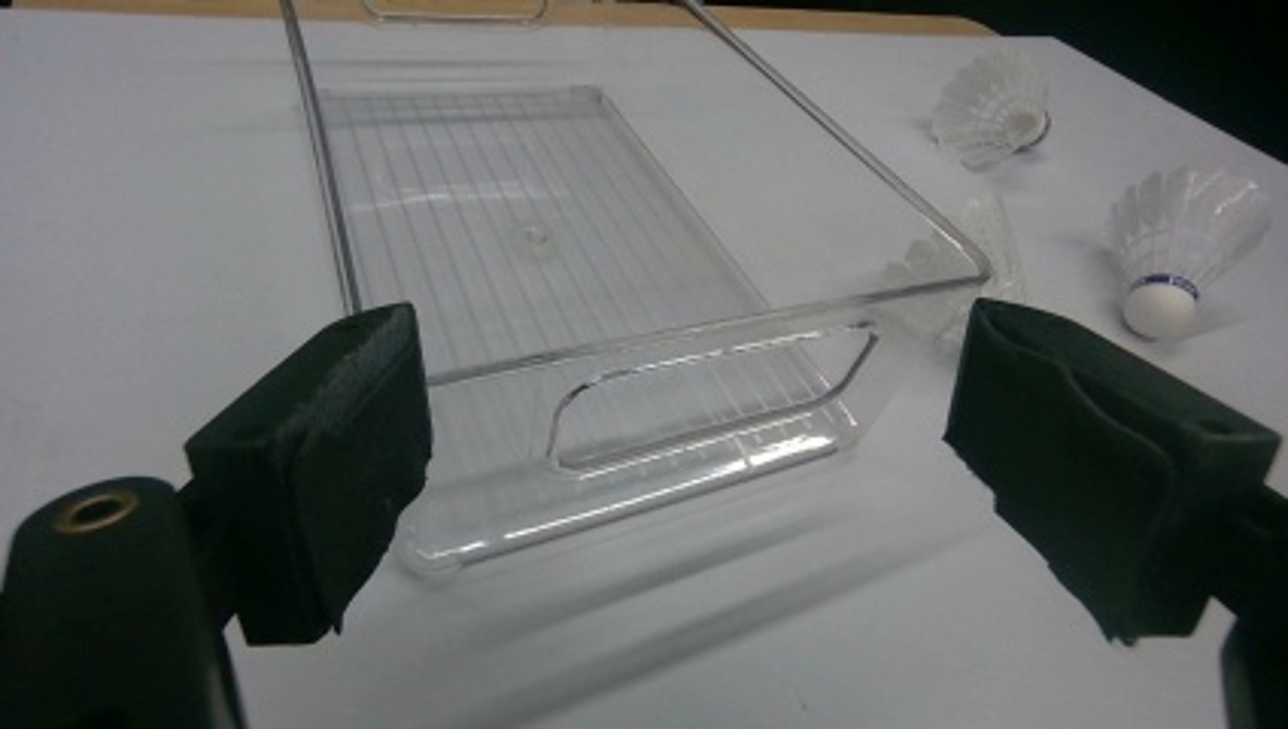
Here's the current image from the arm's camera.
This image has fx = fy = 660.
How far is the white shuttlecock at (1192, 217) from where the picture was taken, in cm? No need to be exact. 31 cm
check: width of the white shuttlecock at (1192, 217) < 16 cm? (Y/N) Y
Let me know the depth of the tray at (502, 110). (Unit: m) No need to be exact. 0.33 m
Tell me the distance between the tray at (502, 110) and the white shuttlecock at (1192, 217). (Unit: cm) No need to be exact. 33 cm
